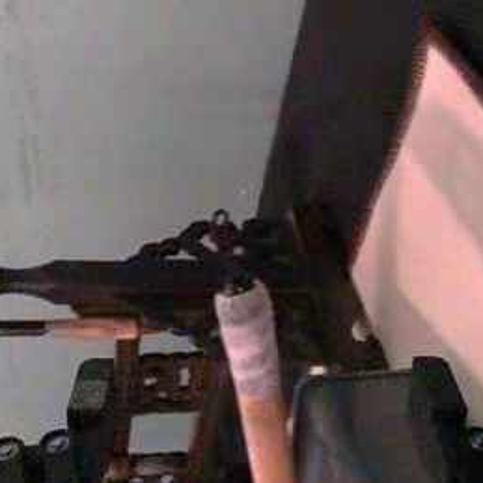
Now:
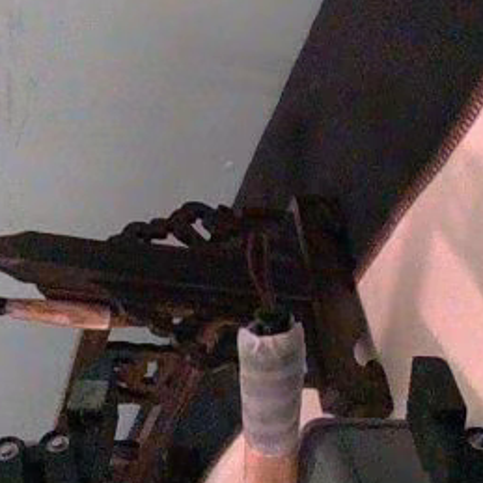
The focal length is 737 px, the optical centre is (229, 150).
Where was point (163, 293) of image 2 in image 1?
[178, 300]
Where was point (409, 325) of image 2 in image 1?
[391, 298]
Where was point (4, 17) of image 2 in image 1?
[23, 87]
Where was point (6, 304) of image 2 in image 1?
[45, 325]
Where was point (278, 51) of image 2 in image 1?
[269, 81]
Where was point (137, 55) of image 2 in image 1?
[143, 103]
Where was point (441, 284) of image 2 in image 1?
[408, 256]
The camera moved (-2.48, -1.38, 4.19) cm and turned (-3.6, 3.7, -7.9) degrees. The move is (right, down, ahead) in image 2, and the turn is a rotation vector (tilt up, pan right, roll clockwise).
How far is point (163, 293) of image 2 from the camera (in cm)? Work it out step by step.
In image 1: (178, 300)
Lens distortion: small
Without the rotation = (178, 300) rotated by (3.6, -3.7, 7.9) degrees = (114, 242)
Disparity in y = 242 - 293 = -51 px
Pixels from centre = 242 - 150 = 92 px
Depth = (focal length * move down - pixels from centre * move ahead) / disparity = (737 * (-1.38) - 92 * 4.19) / (-51) = (-1017.06 - 385.48) / (-51) = -1402.54 / (-51) = 27.5 cm
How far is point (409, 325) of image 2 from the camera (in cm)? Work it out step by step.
In image 1: (391, 298)
Lens distortion: small
Without the rotation = (391, 298) rotated by (3.6, -3.7, 7.9) degrees = (322, 266)
Disparity in x = 322 - 409 = -87 px
Pixels from centre = 322 - 229 = 93 px
Depth = (focal length * move right - pixels from centre * move ahead) / disparity = (737 * (-2.48) - 93 * 4.19) / (-87) = (-1827.76 - 389.67) / (-87) = -2217.43 / (-87) = 25.5 cm
